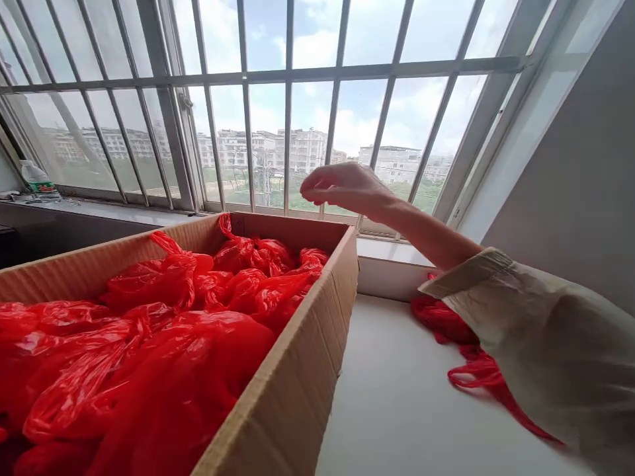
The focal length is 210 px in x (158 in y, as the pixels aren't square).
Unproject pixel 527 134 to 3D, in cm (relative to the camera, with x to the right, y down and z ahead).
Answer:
(45.4, -29.8, 44.8)

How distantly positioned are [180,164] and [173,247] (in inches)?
25.41

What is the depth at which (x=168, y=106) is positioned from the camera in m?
0.690

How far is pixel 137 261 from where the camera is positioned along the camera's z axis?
348 mm

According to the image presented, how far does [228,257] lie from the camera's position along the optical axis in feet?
1.399

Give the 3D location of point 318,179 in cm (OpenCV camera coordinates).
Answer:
(0.1, -9.2, 24.4)

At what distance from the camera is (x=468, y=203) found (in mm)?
557

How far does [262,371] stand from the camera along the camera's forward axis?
12.7cm

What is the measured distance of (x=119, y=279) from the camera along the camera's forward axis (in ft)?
0.995

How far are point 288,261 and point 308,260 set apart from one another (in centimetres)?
7.7

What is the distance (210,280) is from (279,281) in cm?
10.8

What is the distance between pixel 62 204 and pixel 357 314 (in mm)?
1339

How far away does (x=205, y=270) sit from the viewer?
0.340 m

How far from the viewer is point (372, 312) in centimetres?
61.1

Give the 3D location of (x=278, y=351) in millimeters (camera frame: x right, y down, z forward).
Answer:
(-26, 101, 140)

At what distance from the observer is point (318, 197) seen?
0.772 feet
